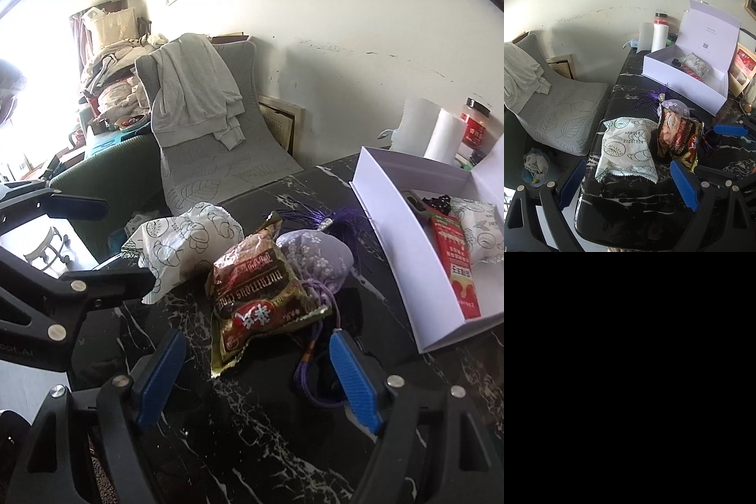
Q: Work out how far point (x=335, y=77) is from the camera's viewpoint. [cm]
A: roughly 57.8 cm
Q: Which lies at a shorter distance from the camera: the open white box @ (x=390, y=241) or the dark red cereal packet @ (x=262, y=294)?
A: the dark red cereal packet
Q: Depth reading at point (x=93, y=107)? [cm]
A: roughly 161.3 cm
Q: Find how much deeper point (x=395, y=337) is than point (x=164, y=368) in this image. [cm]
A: roughly 7.6 cm
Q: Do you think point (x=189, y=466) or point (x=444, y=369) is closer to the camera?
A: point (x=189, y=466)
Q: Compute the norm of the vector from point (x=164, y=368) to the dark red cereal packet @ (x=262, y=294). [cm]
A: roughly 7.4 cm
